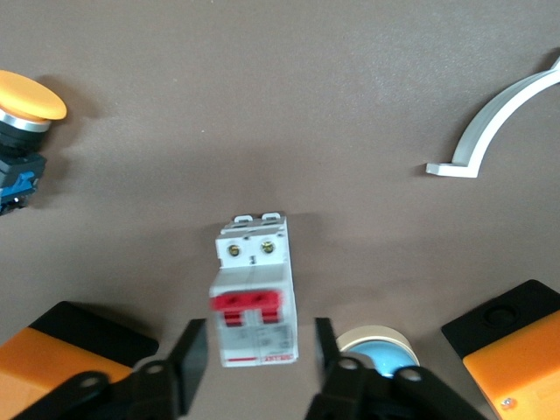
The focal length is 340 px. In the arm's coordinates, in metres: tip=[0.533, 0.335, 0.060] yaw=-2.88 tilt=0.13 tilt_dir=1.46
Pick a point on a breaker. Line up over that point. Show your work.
Breaker: at (254, 293)
Where the gripper would land: (259, 334)
Offset right in the picture ≈ -0.002 m
Offset up in the picture ≈ 0.022 m
Picture right, in the arm's axes = (cos(yaw), sin(yaw)) = (cos(-2.88), sin(-2.88)) = (-0.966, -0.259)
Picture up, in the arm's axes = (-sin(yaw), cos(yaw)) = (0.259, -0.966)
Move = offset right * picture right + offset up * picture up = -0.002 * (-0.966, -0.259) + 0.022 * (0.259, -0.966) = (0.008, -0.021) m
New position = tip + move = (0.533, 0.335) + (0.008, -0.021) = (0.541, 0.314) m
Distance to move = sqrt(0.008^2 + (-0.021)^2) = 0.022 m
Lined up already (within 0.02 m)? 0.022 >= 0.02, so no
